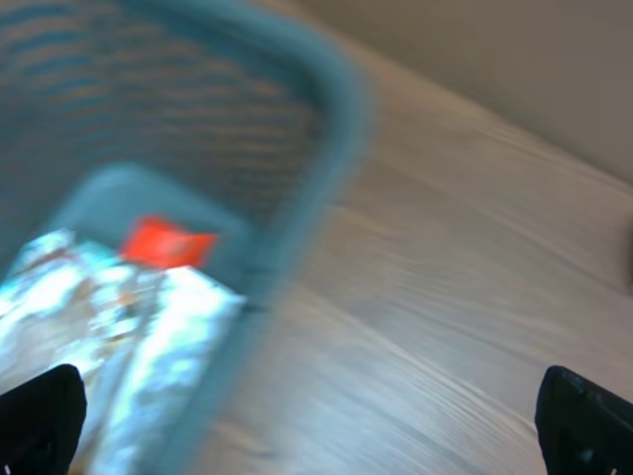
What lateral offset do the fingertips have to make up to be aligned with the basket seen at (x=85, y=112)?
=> About 217 mm to the left, I think.
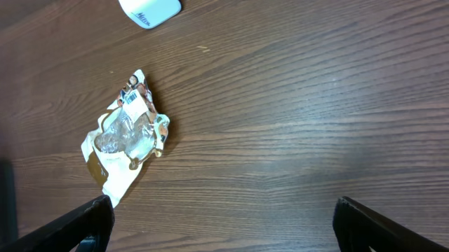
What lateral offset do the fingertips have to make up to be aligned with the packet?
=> About 167 mm to the left, I think.
